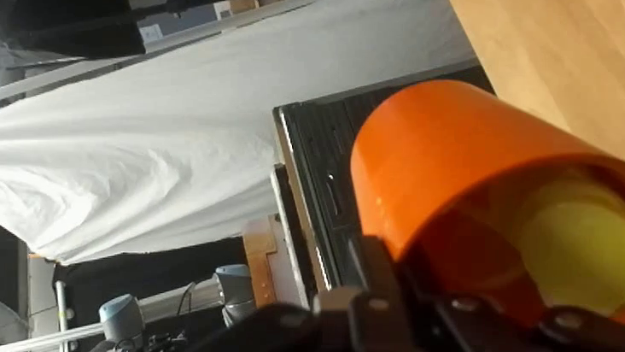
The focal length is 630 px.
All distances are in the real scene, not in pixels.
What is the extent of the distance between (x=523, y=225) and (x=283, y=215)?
1.629 metres

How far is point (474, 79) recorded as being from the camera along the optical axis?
1.937 metres

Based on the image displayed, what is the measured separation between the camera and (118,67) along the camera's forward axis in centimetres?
197.6

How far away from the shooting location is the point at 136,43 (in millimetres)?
1576

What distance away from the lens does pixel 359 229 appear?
165.0 centimetres

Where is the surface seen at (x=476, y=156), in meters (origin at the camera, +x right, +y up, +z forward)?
(0.039, 0.004, 0.152)

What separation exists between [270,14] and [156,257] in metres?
1.791

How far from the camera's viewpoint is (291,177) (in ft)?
5.860

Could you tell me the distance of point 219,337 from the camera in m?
0.112

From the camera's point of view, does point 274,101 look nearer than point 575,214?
No

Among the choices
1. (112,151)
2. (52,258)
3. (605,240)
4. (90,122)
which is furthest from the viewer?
(52,258)

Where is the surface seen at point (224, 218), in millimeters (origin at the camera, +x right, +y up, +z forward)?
(-401, -194, 2836)

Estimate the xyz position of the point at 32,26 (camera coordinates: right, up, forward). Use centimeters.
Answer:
(-61.4, 32.9, 135.3)

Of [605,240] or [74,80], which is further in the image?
[74,80]

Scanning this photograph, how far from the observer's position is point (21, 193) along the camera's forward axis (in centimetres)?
238.6

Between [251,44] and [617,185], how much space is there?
1.872 metres

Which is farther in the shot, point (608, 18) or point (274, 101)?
point (274, 101)

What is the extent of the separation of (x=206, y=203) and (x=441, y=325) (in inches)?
105.07

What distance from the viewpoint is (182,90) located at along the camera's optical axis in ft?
6.788

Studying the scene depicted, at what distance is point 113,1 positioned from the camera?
148.5cm

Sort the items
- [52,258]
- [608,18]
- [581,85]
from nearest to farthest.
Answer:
[608,18], [581,85], [52,258]

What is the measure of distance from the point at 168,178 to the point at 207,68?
2.270 feet

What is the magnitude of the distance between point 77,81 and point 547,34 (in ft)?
6.006
